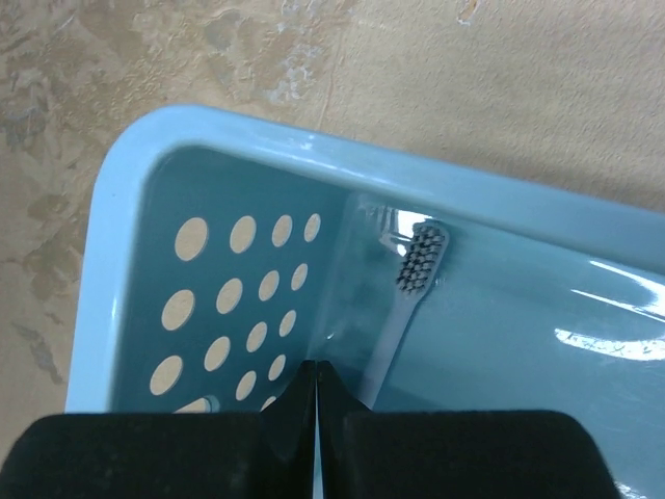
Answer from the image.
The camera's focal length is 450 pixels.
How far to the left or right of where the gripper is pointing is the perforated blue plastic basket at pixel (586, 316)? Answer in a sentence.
The arm's lateral step to align the jaws with the perforated blue plastic basket is 0.072 metres right.
